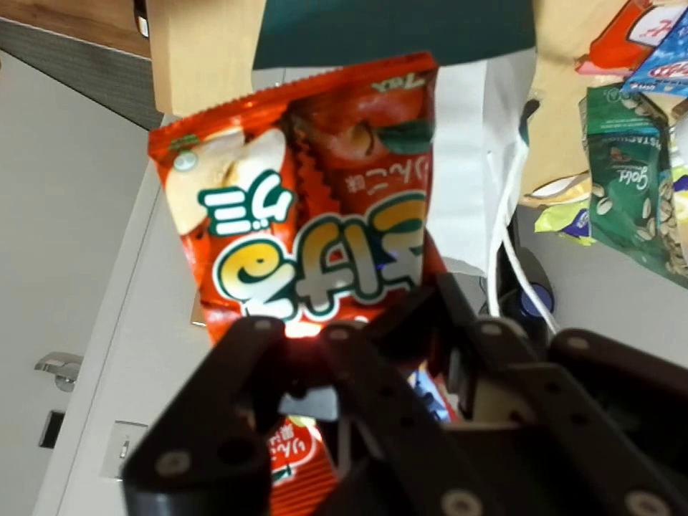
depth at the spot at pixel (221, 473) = 0.084 meters
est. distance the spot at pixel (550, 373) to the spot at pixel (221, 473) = 0.064 meters
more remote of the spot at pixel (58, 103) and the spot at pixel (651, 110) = the spot at pixel (58, 103)
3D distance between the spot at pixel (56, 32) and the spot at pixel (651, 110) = 1.734 meters
